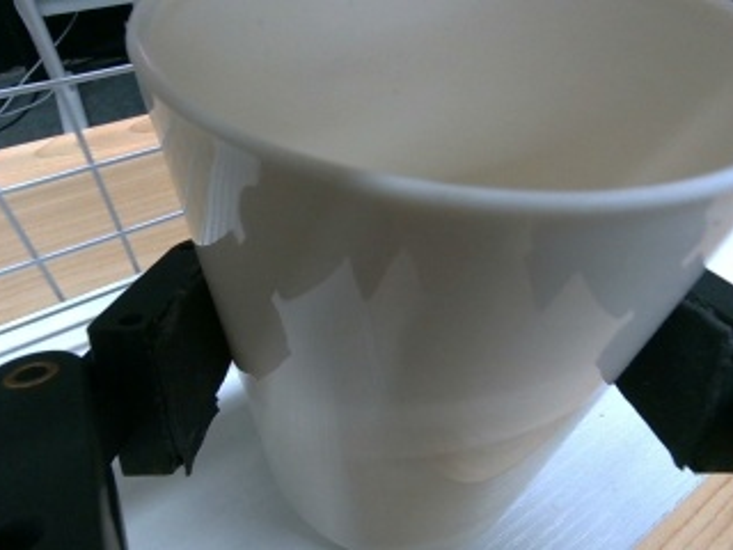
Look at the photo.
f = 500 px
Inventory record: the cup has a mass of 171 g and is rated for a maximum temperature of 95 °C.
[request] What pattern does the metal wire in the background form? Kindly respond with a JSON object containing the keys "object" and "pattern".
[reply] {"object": "metal wire in the background", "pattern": "open grid"}
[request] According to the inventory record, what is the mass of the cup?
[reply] 171 g
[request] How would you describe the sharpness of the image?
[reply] Somewhat soft and slightly blurry
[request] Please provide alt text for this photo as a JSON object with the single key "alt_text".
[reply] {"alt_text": "A close-up of a glossy white cup held between two black gripper fingers above a silvery metallic surface, with a wire grid and a wooden surface behind it."}
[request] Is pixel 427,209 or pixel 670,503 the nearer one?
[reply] Pixel 427,209.
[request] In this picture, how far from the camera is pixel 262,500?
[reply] 0.124 m.
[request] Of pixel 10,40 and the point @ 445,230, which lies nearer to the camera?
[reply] The point @ 445,230.
